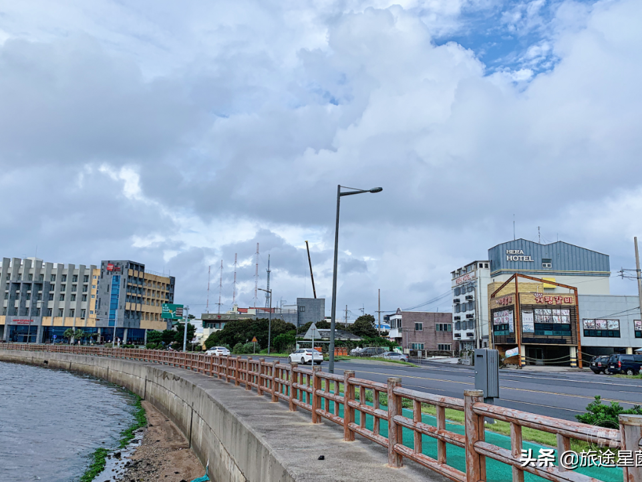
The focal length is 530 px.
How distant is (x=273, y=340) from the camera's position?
75455mm

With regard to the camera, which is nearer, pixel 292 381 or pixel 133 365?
pixel 292 381

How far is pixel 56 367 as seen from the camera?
210ft

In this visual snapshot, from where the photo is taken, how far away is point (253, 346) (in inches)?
2791

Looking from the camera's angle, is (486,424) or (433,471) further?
(486,424)

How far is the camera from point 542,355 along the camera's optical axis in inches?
2532

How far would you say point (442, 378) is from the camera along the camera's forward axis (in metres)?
30.8

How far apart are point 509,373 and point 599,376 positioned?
20.1 ft

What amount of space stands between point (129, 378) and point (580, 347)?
51.4 metres

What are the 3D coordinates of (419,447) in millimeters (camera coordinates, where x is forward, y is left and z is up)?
(6454, -1195, -2504)

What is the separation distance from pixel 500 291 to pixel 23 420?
61.9 m

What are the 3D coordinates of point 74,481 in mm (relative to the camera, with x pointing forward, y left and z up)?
(14818, 6990, -6824)

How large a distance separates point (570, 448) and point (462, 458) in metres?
4.50

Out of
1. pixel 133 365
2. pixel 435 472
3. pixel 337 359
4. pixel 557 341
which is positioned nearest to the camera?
pixel 435 472

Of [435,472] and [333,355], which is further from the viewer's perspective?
[333,355]

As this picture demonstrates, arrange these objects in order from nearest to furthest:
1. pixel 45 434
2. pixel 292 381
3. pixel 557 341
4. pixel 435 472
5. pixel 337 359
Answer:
pixel 435 472
pixel 292 381
pixel 45 434
pixel 337 359
pixel 557 341

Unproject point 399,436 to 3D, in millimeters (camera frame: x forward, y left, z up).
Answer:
(7043, -1032, -2594)

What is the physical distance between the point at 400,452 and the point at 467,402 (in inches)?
71.3

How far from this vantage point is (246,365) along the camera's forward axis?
713 inches

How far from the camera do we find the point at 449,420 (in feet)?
45.6

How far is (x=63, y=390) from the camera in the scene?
3751 cm

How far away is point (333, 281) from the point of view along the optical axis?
20.0m

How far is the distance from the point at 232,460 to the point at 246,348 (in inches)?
2474
